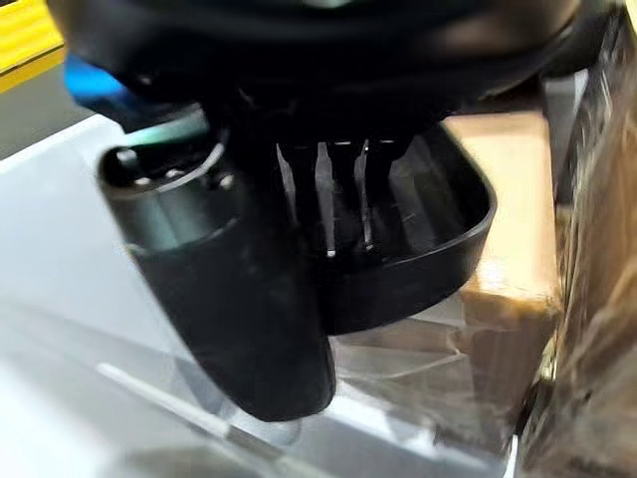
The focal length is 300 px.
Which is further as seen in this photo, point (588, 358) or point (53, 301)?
point (53, 301)

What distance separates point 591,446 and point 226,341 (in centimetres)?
15.6

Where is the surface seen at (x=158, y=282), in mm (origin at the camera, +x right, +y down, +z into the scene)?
(-32, 7, 61)

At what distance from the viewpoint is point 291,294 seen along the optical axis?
0.068 metres

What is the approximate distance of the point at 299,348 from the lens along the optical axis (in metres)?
0.076

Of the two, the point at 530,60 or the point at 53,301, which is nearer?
the point at 530,60

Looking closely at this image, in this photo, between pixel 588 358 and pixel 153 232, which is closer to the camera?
pixel 153 232

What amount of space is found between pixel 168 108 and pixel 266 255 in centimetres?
3.2

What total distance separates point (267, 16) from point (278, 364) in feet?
0.237

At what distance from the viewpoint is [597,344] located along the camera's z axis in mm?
109

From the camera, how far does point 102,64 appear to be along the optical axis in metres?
0.048

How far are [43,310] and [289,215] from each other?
0.838ft

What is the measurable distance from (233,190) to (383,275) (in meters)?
0.051

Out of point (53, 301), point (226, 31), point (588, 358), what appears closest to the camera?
point (226, 31)

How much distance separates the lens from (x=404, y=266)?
0.088m

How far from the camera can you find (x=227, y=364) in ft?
0.248

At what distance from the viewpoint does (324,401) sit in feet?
0.305

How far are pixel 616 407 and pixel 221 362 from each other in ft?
0.441

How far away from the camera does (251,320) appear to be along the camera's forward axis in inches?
2.67

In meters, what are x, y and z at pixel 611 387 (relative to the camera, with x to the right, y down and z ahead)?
(0.102, 0.048, 0.102)

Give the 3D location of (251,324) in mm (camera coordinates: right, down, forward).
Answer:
(-15, 17, 68)

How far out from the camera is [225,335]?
0.069 metres

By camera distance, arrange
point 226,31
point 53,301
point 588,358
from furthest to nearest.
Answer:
point 53,301 > point 588,358 > point 226,31
